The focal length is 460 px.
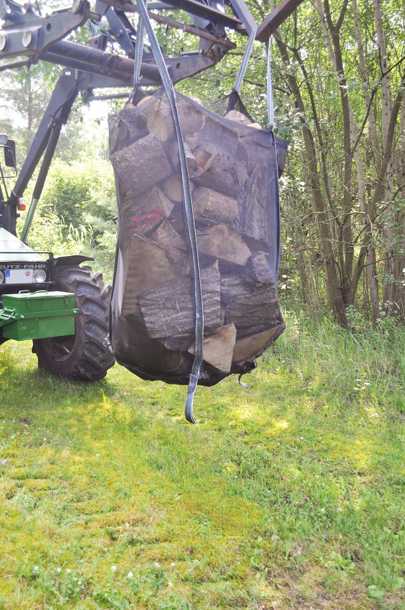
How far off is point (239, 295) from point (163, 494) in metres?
1.50

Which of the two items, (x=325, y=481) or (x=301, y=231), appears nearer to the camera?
(x=325, y=481)

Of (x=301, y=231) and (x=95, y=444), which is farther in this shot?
(x=301, y=231)

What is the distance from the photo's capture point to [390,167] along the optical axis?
489 cm

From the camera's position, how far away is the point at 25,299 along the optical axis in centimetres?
325

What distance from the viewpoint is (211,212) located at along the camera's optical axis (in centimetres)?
146

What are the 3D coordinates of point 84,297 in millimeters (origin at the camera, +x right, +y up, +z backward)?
(-988, 63, -3840)

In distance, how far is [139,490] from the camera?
2568 mm

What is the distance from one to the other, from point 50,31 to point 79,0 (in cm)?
41

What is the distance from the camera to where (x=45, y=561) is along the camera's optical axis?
6.59ft

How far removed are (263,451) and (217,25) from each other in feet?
8.02

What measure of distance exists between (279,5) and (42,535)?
2438 millimetres

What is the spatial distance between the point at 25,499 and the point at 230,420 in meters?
1.61

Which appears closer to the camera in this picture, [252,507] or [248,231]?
[248,231]

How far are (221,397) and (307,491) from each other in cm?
149

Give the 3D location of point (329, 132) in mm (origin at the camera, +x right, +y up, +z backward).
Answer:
(1500, 2041, -5402)

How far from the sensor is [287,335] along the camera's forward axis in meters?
5.04

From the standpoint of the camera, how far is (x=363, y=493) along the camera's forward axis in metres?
2.56

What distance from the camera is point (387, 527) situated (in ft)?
7.54

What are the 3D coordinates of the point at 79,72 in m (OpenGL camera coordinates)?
(-0.92, 1.75, -3.44)

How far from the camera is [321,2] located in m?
5.02

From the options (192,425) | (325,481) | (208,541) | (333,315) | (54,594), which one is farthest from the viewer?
(333,315)

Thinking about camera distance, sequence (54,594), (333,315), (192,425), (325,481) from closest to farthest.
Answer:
(54,594), (325,481), (192,425), (333,315)
